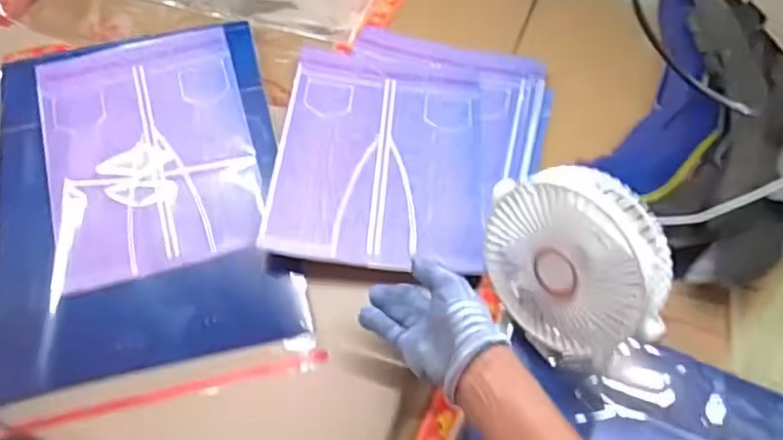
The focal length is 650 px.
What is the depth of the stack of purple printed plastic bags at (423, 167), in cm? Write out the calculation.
Edges: (276, 152), (540, 150)
Real size ~ 28.6 cm
Size in pixels = sqrt((540 - 276)**2 + (152 - 150)**2) = 264 px
Distance from the camera = focal length * real size / size in pixels = 650 * 28.6 / 264 = 70.4 cm
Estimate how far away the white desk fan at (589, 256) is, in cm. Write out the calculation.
Edges: (594, 169), (594, 370)
Real size ~ 16.6 cm
Size in pixels = 370 - 169 = 201 px
Distance from the camera = focal length * real size / size in pixels = 650 * 16.6 / 201 = 53.7 cm
